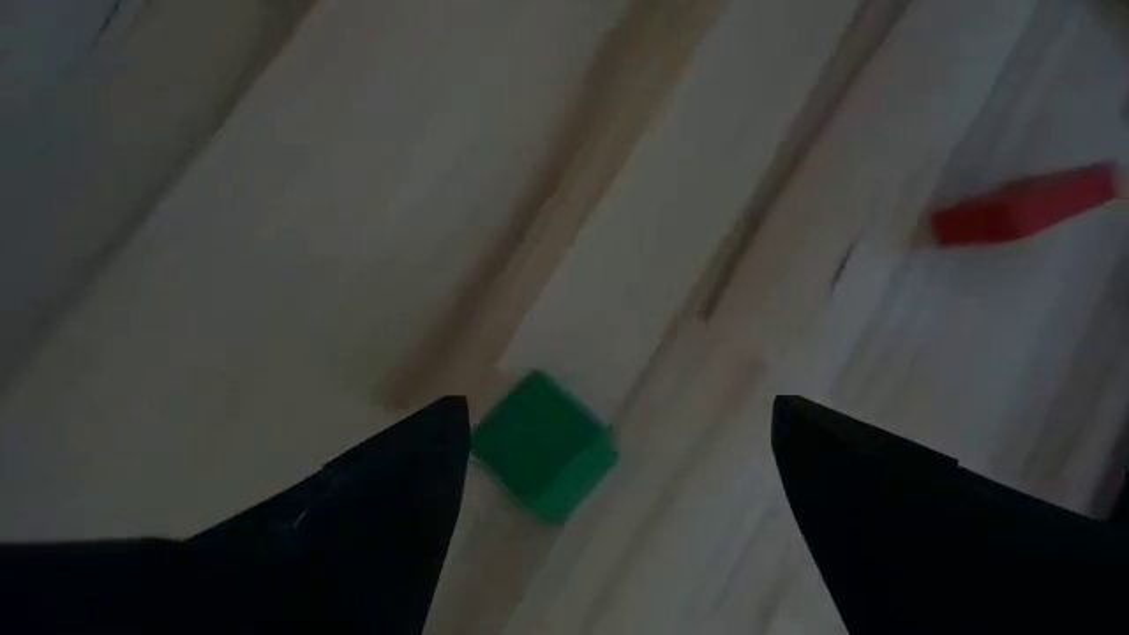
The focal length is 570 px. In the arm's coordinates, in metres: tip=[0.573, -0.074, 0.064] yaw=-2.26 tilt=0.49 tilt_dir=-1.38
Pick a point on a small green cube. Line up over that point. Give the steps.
Small green cube: at (542, 443)
Where the gripper would land: (534, 384)
Gap right in the image ≈ 0.003 m
Gap up in the image ≈ -0.017 m
Image right, in the arm's axes = (cos(yaw), sin(yaw)) = (cos(-2.26), sin(-2.26)) = (-0.636, -0.772)
Image up, in the arm's axes = (-sin(yaw), cos(yaw)) = (0.772, -0.636)
Move = gap right * image right + gap up * image up = 0.003 * (-0.636, -0.772) + (-0.017) * (0.772, -0.636) = (-0.015, 0.008) m
New position = tip + move = (0.573, -0.074) + (-0.015, 0.008) = (0.558, -0.066) m
Length of the move = sqrt((-0.015)^2 + 0.008^2) = 0.017 m
Lined up before the move (within 0.02 m)? 0.017 < 0.02, so yes
